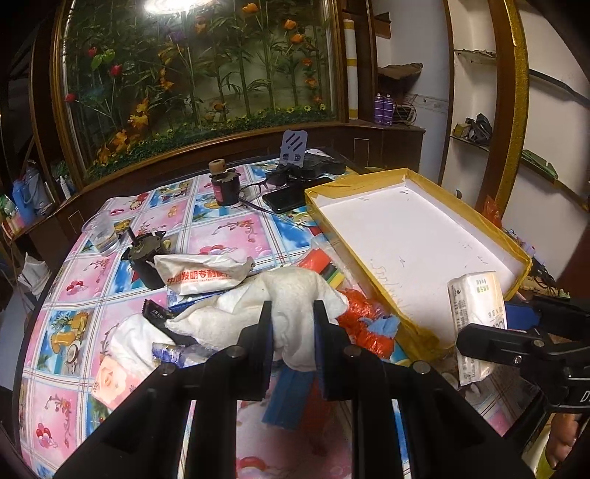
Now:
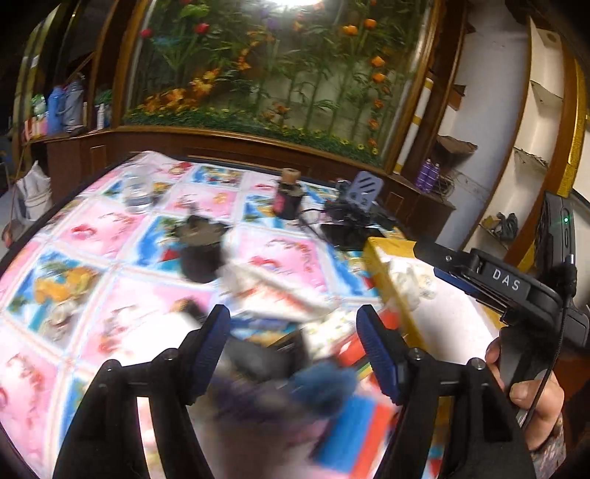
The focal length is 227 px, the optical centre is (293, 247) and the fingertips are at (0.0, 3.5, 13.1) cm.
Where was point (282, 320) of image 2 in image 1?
[215, 292]
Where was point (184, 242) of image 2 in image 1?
[132, 258]
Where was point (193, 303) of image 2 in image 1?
[148, 302]
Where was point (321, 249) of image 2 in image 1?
[264, 217]
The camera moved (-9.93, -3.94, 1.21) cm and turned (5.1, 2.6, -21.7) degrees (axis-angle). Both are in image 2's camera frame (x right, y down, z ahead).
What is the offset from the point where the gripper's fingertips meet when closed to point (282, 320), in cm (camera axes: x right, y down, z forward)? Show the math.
Same point in image 1: (215, 292)
Lens distortion: small
Without the rotation = (215, 292) rotated by (-5.1, -2.6, 21.7) degrees = (187, 279)
Disparity in x = 187 − 282 = -95 px
Pixels from centre = 187 − 293 = -106 px
Depth = (focal length × move right − pixels from centre × move ahead) / disparity = (227 × (-9.93) − (-106) × 1.21) / (-95) = (-2254.11 − (-128.26)) / (-95) = -2125.85 / (-95) = 22.4 cm
Right of the camera ≈ -1.2 cm
Down from the camera ≈ 7.3 cm
From the fingertips = (right, down, depth) − fingertips = (-1.2, 7.3, 22.4) − (0.0, 3.5, 13.1) = (-1.2, 3.8, 9.3) cm
Between the fingers? no
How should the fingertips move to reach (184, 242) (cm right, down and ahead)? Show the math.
Same point in image 1: (132, 258)
Lens distortion: too large to triangulate
Estimated depth ≈ 22.3 cm
Right of the camera ≈ -11.6 cm
Down from the camera ≈ -0.6 cm
From the fingertips = (right, down, depth) − fingertips = (-11.6, -0.6, 22.3) − (0.0, 3.5, 13.1) = (-11.6, -4.1, 9.2) cm
Between the fingers? no
